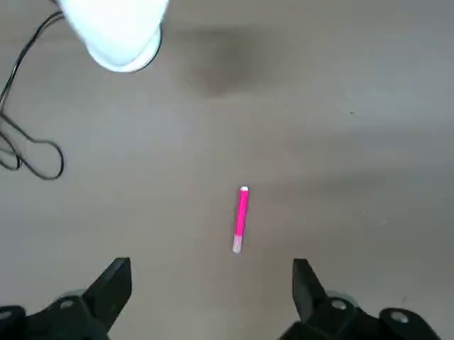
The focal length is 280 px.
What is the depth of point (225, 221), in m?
0.545
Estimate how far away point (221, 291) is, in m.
0.568
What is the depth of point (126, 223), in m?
0.553
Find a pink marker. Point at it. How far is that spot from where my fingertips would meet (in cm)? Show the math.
Where the fingertips would meet: pixel (213, 263), depth ~ 15.6 cm
Pink marker: pixel (243, 195), depth ~ 52.5 cm
Ahead = object depth - fingertip depth = 52.5 - 15.6 = 36.9 cm
Right of the fingertips ~ 3.7 cm
Down from the fingertips ~ -1.0 cm
Total distance = sqrt(ahead**2 + right**2 + down**2) = sqrt(36.9**2 + 3.7**2 + (-1.0)**2) = 37.1 cm
